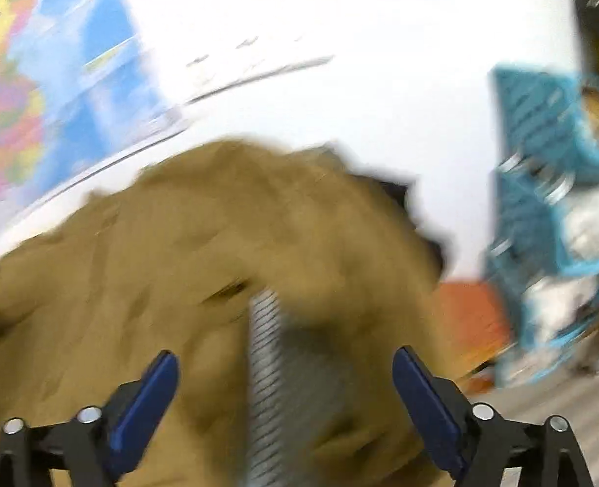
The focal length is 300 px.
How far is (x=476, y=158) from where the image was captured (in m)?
0.593

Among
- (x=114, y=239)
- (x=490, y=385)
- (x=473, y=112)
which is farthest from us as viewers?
(x=490, y=385)

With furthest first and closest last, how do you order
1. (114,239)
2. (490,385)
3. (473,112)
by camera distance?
(490,385), (473,112), (114,239)

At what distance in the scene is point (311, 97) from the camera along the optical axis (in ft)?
1.689

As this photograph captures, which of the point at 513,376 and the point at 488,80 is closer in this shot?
the point at 488,80

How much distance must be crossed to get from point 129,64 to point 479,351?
978 millimetres

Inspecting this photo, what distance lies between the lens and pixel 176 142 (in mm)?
544

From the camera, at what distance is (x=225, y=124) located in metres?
0.537

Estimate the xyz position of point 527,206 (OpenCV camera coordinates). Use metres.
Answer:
(0.487, -0.090, 0.517)

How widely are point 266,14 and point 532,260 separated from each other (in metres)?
0.733

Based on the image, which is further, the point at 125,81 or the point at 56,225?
the point at 56,225

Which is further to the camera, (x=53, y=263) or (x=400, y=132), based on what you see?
(x=400, y=132)

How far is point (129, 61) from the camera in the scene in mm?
430

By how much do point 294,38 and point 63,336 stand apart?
1.920 ft

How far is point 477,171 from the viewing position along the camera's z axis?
2.014 feet

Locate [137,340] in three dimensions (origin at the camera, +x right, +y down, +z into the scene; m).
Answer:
(-0.164, 0.096, 0.267)

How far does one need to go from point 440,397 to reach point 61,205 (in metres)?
0.816

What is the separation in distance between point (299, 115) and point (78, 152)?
47.9cm

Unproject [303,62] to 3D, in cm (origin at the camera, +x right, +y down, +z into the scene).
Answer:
(1.1, -32.1, 47.3)

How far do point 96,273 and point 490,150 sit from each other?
0.806 m

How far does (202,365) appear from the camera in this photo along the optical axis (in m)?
0.221

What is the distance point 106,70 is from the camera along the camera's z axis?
0.430 metres

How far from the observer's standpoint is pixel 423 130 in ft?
1.826
